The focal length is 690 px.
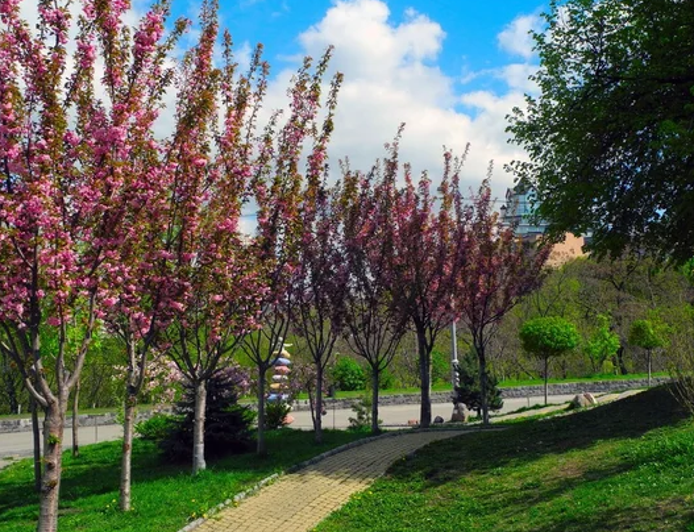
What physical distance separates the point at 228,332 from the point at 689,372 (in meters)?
8.20

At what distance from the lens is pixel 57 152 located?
899 centimetres

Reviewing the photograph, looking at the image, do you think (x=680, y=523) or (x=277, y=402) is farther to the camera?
(x=277, y=402)

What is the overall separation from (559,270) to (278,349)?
123 feet

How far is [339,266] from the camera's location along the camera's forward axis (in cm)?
1810

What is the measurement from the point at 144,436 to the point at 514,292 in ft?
38.2

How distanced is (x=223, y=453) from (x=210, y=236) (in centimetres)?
679

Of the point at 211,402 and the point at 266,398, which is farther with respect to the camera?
the point at 266,398

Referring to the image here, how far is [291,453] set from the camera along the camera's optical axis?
52.0ft

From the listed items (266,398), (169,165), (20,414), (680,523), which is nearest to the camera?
(680,523)

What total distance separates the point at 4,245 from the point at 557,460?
8.96 meters

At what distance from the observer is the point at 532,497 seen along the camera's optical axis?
9572mm

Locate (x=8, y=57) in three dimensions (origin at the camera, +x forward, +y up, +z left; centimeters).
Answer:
(896, 272, 441)

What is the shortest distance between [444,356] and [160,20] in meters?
39.8

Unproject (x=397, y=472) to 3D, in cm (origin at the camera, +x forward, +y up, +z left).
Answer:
(1325, -397, -96)

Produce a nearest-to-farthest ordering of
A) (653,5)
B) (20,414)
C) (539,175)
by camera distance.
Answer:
1. (653,5)
2. (539,175)
3. (20,414)

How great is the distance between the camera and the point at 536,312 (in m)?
47.7

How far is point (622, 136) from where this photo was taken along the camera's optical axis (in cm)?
1569

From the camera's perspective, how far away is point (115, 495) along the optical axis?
12.7 m

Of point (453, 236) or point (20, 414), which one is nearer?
point (453, 236)

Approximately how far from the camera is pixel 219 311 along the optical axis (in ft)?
41.7

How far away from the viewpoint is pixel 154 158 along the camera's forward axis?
10.3m

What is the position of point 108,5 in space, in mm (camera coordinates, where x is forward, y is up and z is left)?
(9383, 3559, 3261)
